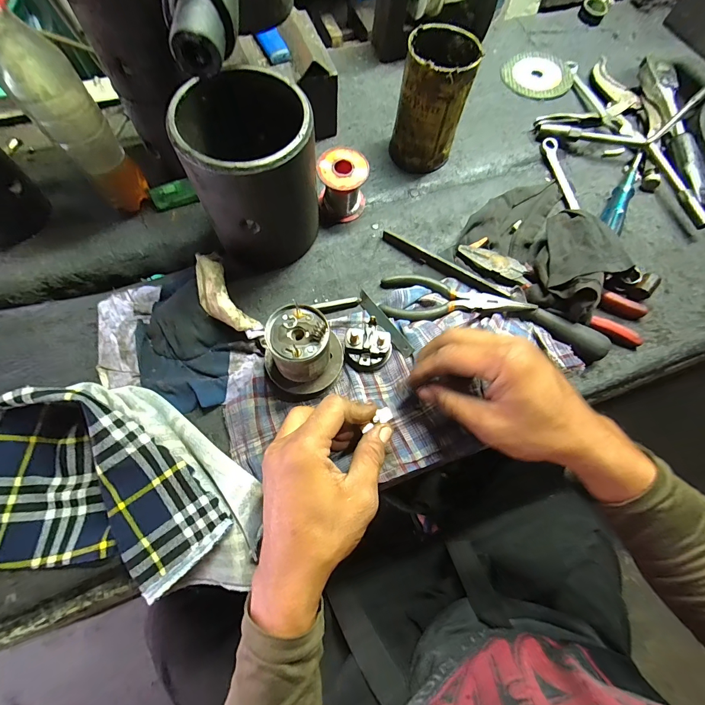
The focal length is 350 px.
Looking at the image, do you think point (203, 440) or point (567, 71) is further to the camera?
point (567, 71)

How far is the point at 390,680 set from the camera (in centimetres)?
36.8

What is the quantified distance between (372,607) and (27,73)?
612 mm

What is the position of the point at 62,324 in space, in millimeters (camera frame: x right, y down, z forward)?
(-288, -28, 346)

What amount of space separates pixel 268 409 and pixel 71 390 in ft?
0.50

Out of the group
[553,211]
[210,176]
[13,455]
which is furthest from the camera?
[553,211]

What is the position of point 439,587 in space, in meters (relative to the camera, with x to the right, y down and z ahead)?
(0.117, 0.318, 0.470)

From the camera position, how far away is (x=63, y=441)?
0.30 metres

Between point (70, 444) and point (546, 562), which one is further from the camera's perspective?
point (546, 562)

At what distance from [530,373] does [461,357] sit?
0.05 m

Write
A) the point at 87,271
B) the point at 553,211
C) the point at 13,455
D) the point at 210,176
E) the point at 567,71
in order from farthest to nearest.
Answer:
1. the point at 567,71
2. the point at 553,211
3. the point at 87,271
4. the point at 13,455
5. the point at 210,176

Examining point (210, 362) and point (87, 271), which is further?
point (87, 271)

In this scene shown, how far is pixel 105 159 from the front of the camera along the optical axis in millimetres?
334

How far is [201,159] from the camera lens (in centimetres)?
25.2

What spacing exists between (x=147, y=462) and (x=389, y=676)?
34.0cm

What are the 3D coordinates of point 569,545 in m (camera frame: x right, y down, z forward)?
(0.293, 0.262, 0.471)

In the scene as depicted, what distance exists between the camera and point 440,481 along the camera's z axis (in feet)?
2.38

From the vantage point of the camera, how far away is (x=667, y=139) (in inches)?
18.08

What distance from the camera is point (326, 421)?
249mm

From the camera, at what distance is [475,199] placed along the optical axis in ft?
1.40

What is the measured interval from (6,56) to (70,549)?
14.49 inches

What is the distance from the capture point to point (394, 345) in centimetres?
34.3

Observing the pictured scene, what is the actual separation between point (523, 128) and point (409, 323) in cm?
34.4
